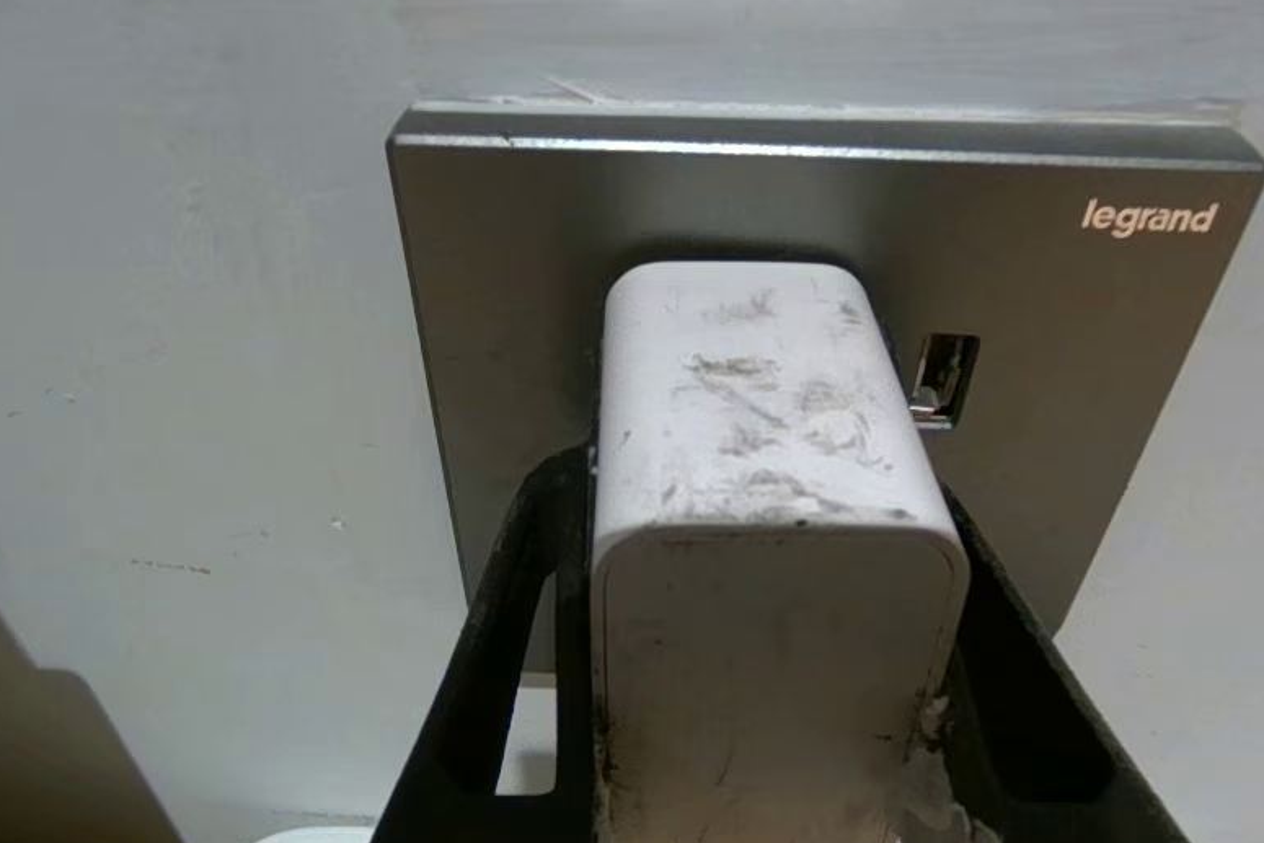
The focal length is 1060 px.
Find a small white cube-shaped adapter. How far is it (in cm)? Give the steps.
Pixel: (775, 538)
Opposite edges: (592, 602), (961, 602)
Span in the image = 961 - 592 = 369 px
True span: about 3.2 cm
Depth = focal length * true span / span in the image = 1060 * 3.2 / 369 = 9.2 cm
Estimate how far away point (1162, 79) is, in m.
0.108
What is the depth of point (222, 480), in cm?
16.3
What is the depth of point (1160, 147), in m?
0.107
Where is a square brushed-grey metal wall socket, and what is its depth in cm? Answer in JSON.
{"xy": [1036, 237], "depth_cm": 11.2}
